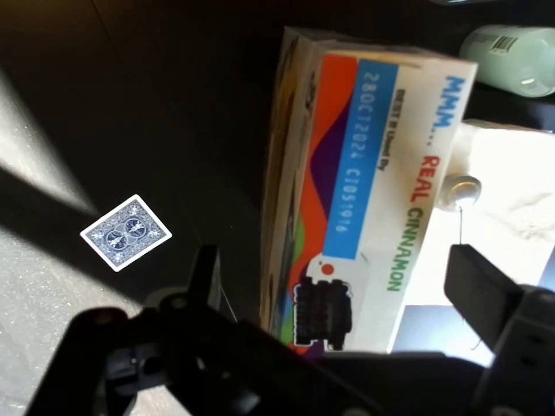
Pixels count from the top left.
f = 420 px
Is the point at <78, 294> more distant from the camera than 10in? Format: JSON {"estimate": true}
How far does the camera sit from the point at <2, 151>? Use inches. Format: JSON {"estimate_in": 17.2}
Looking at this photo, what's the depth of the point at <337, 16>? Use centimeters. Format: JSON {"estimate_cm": 38.8}
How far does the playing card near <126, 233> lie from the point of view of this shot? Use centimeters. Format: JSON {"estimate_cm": 48.2}
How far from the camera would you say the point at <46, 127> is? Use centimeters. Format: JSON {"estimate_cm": 42.8}
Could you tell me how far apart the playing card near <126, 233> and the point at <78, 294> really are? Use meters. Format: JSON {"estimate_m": 0.114}
